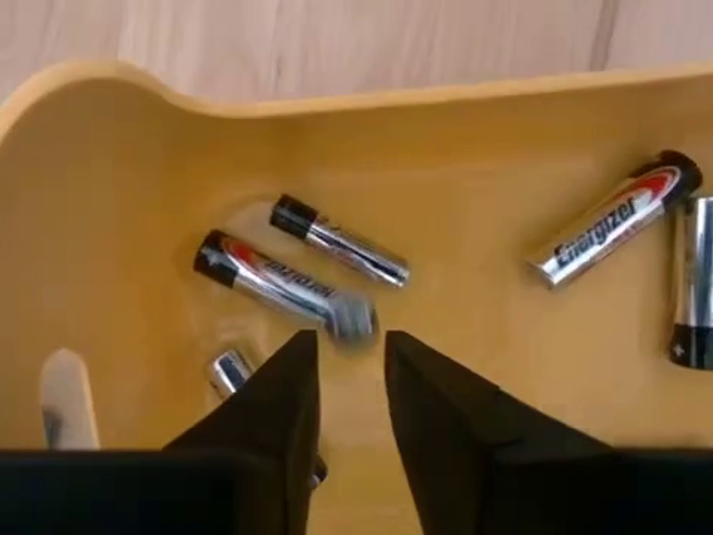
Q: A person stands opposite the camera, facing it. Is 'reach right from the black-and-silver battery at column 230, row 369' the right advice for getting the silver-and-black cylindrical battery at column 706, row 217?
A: no
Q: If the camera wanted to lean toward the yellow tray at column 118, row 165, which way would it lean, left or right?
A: left
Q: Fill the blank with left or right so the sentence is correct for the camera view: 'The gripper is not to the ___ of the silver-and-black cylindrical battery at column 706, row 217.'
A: right
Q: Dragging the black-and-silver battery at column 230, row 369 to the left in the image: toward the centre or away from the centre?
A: away from the centre
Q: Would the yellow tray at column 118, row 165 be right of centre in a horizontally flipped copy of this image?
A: yes
